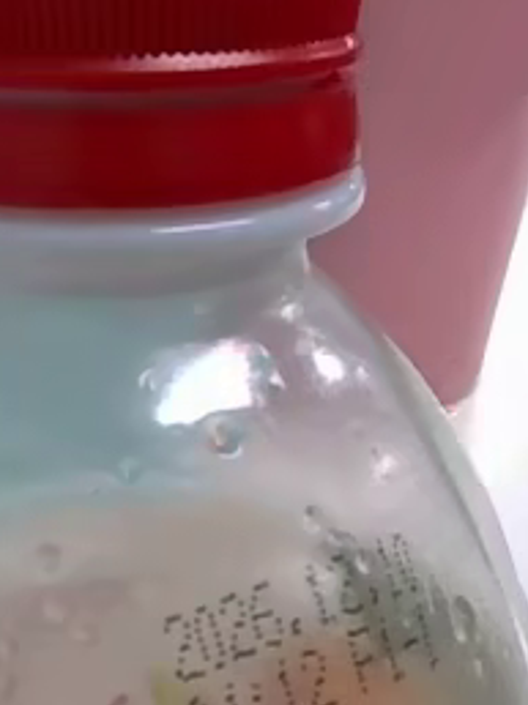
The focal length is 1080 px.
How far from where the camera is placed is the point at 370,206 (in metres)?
0.431

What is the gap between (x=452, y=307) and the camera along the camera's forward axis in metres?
0.467

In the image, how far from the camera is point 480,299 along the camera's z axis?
477 millimetres

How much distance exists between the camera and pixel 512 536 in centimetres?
40.5

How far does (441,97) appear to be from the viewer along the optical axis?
415mm
